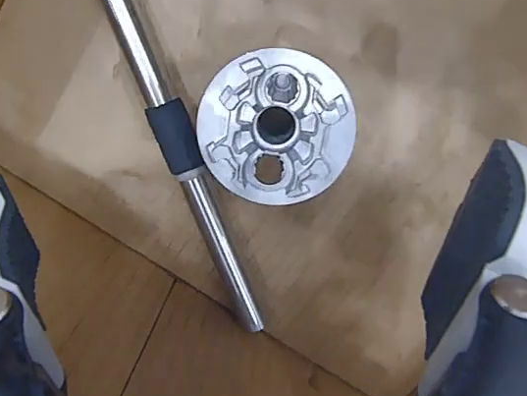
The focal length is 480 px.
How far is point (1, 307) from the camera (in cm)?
8.7
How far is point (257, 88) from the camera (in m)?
0.181
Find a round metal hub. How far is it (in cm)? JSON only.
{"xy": [274, 114], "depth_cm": 18.7}
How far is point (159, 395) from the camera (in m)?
0.189
